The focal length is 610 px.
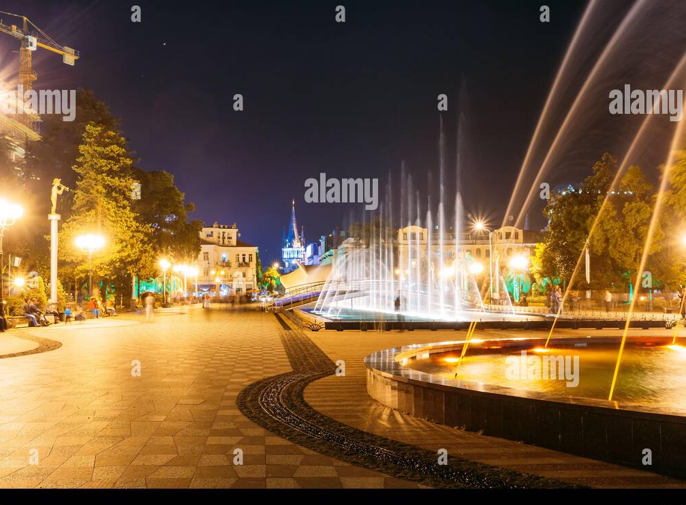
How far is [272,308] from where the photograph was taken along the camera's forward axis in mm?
45765

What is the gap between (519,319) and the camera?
28.9 m

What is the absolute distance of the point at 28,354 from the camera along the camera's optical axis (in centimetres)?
1663

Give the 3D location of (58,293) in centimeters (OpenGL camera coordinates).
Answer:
(-1767, -252, -3808)

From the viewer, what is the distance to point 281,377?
12498 millimetres

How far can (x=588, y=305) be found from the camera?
4485 cm

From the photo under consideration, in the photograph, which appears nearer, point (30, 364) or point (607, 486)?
point (607, 486)

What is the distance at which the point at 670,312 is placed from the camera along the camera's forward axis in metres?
38.2

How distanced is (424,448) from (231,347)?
12.5 metres

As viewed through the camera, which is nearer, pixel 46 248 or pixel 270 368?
pixel 270 368

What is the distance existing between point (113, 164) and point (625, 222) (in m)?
37.9

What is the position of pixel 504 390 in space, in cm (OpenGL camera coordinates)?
(194, -166, -744)

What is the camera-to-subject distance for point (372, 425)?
800cm

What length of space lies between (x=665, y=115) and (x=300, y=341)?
31991mm

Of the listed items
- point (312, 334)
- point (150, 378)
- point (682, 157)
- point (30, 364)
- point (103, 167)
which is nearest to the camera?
point (150, 378)

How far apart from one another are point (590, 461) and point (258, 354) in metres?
11.6

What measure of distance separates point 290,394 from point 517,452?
463cm

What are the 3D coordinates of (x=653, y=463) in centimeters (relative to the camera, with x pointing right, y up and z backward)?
(300, -203, -602)

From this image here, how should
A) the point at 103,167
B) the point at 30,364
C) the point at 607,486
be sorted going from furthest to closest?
the point at 103,167
the point at 30,364
the point at 607,486

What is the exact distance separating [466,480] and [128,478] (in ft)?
10.3

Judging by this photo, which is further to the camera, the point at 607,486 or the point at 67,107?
the point at 67,107

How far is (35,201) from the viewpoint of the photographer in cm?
4319

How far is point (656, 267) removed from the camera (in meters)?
46.1
